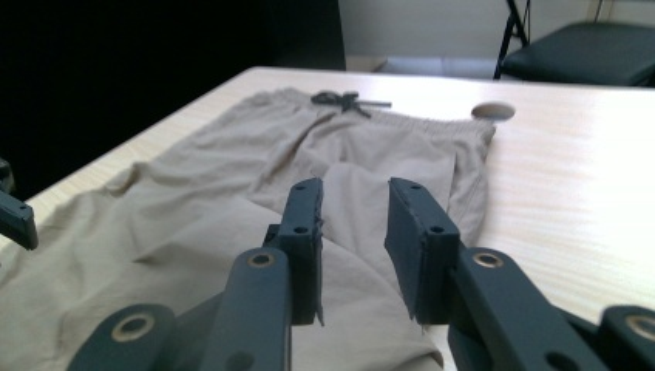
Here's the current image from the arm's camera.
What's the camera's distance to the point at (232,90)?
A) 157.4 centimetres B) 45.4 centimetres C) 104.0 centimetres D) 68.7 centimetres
D)
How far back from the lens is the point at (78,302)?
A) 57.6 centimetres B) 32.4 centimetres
B)
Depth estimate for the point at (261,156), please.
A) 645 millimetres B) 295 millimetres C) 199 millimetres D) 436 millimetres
D)
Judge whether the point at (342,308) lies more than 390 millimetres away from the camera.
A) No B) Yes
A)
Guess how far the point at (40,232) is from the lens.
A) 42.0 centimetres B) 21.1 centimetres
A)
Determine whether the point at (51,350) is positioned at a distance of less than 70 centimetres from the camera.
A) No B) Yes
B)
